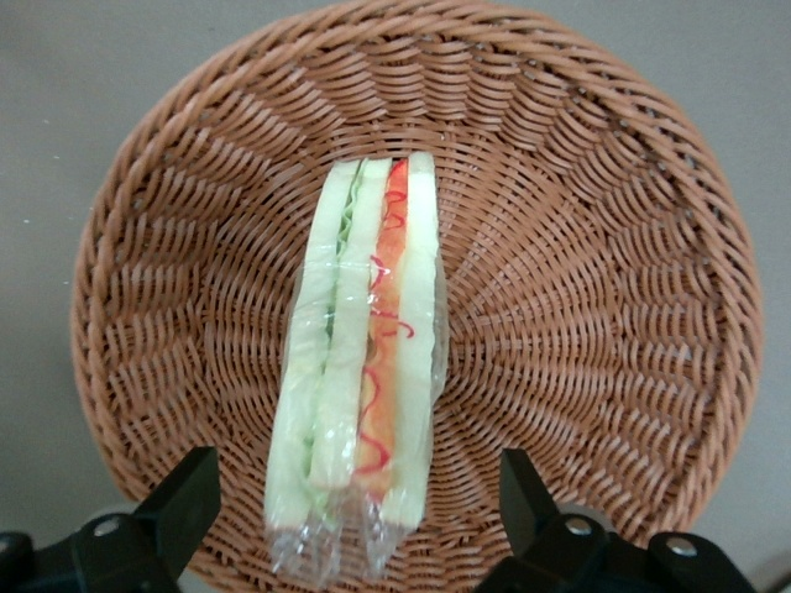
(1) need to line up on the basket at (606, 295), how much each way
[millimetres]
Solution: right 115, then up 43
(2) What's the forward offset of the basket from the fingertips along the tool axis? [millimetres]
Solution: 80
